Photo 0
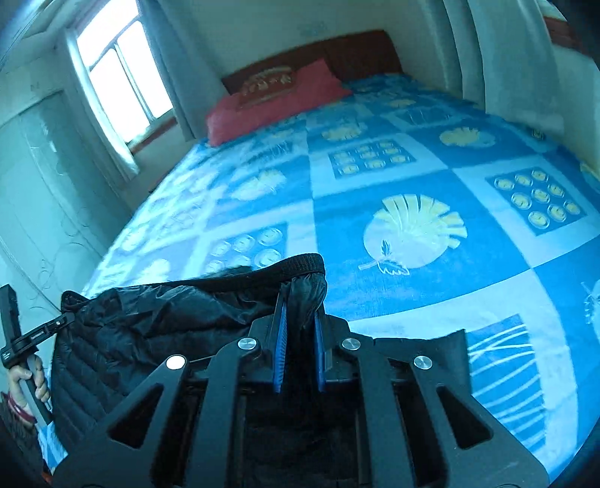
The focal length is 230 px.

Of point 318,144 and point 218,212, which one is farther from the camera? Point 318,144 is more distant.
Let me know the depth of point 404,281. I'd estimate 8.8in.
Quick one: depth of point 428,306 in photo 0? It's about 7.6in away.
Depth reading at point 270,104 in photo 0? Estimated at 39.9in.
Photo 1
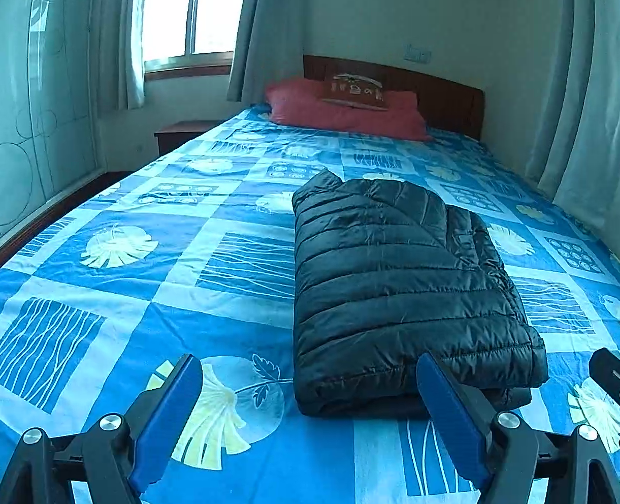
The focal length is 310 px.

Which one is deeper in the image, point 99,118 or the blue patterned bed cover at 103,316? It would be point 99,118.
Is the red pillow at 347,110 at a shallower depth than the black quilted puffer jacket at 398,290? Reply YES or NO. NO.
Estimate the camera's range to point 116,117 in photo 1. It's about 73.5in away.
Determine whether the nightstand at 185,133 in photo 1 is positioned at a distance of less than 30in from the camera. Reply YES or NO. NO.
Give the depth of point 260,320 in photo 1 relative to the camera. Somewhere near 13.7in.
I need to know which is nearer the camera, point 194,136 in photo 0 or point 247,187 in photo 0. Closer: point 247,187 in photo 0
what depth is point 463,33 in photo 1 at About 56.4in.
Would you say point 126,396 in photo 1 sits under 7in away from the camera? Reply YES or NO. NO.
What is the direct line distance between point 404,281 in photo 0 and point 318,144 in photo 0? Looks like 18.4in.
